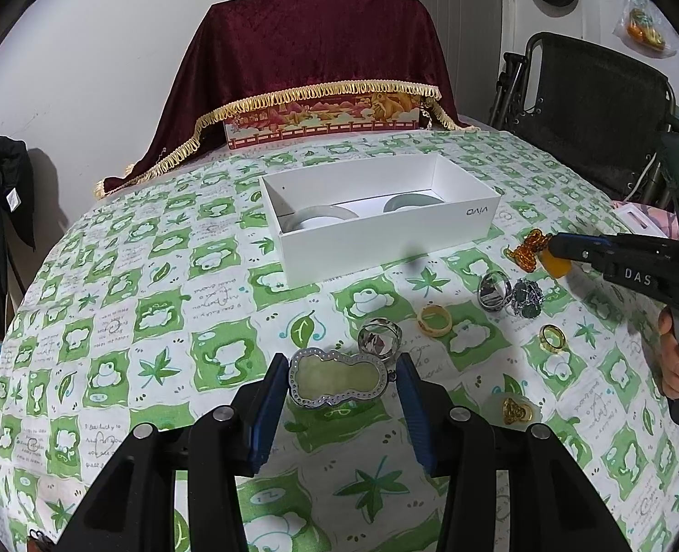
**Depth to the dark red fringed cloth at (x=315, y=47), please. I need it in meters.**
0.382 m

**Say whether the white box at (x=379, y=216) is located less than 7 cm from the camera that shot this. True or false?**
false

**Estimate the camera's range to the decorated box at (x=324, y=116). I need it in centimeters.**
48.6 cm

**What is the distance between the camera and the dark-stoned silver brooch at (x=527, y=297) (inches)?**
6.7 in

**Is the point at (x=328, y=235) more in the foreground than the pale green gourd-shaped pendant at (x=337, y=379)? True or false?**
false

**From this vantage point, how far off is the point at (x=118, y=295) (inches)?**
7.3 in

